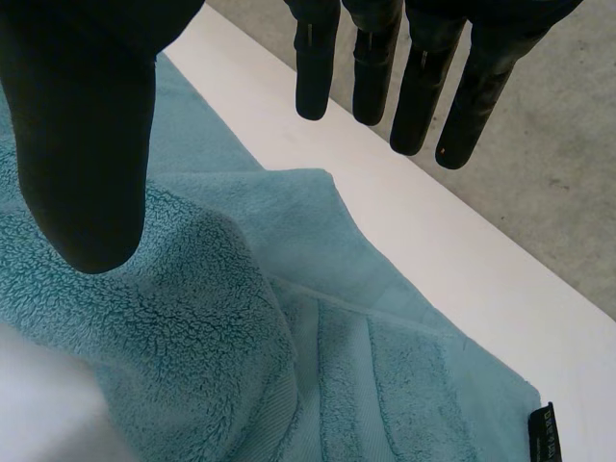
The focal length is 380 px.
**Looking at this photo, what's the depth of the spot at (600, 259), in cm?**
Close to 56.2 cm.

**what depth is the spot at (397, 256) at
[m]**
0.392 m from the camera.

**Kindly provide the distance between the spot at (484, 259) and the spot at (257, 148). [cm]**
~32.2 cm

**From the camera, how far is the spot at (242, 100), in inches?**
19.5 in from the camera.

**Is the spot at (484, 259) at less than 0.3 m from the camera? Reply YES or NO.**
NO

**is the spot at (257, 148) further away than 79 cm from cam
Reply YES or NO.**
NO

